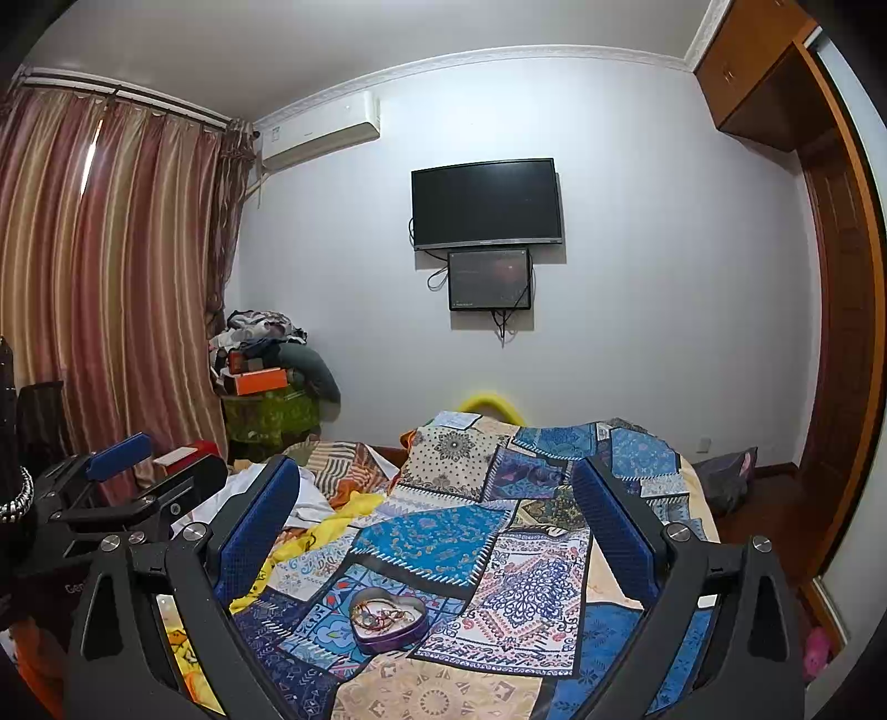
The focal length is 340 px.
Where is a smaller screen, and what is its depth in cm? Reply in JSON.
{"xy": [489, 280], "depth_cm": 156.6}
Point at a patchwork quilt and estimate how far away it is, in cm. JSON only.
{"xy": [433, 538], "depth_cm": 54.2}
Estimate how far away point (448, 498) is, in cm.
78.1
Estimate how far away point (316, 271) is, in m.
1.924
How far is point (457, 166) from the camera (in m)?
1.518
